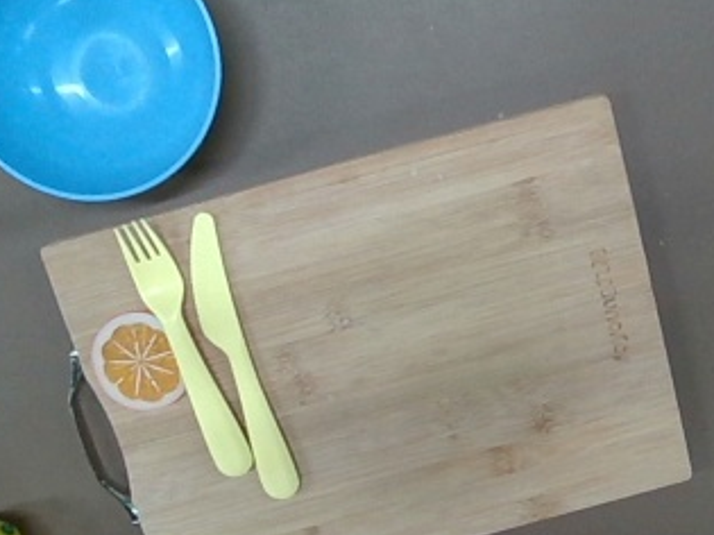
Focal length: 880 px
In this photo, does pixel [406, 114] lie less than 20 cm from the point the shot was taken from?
Nope.
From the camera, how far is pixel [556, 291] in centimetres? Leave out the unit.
49.5
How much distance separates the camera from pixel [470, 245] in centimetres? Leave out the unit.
49.3
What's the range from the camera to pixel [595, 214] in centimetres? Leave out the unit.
48.6
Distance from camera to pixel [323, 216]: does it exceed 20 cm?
Yep.
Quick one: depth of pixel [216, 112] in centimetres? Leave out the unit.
50.3
